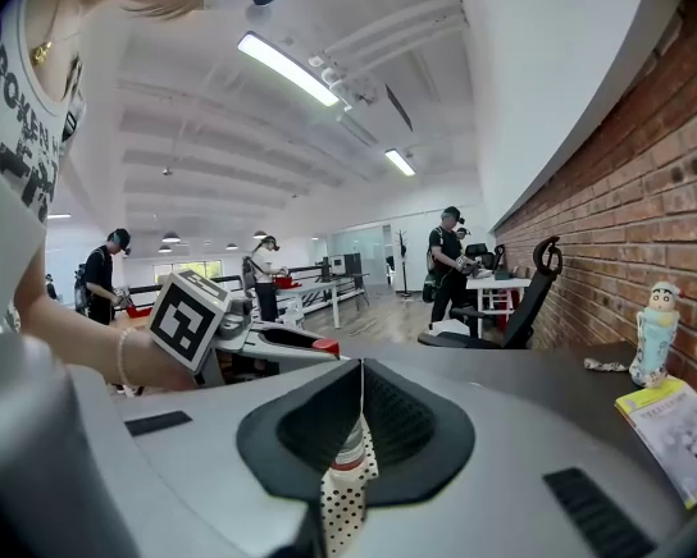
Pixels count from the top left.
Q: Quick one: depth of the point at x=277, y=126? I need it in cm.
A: 264 centimetres.
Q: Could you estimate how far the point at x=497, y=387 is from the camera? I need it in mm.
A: 349 millimetres.
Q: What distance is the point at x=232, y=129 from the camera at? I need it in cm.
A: 261 centimetres.
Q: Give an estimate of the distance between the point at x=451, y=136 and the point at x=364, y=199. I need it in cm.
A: 303 centimetres.
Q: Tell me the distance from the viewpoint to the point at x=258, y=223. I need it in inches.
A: 223 inches.
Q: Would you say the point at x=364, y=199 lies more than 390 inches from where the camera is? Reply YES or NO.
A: NO.
